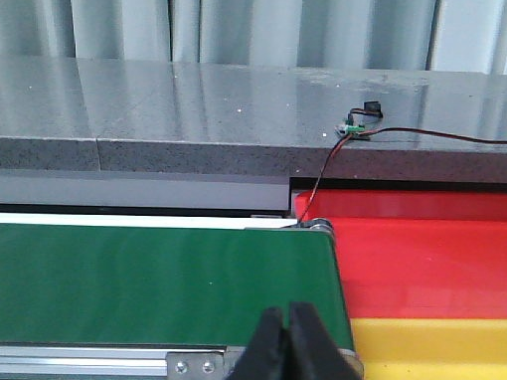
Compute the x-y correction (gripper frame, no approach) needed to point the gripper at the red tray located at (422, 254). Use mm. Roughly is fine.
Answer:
144 mm to the right / 159 mm down
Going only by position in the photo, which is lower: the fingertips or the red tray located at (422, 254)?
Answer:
the fingertips
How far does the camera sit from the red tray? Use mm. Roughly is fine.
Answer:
approx. 530 mm
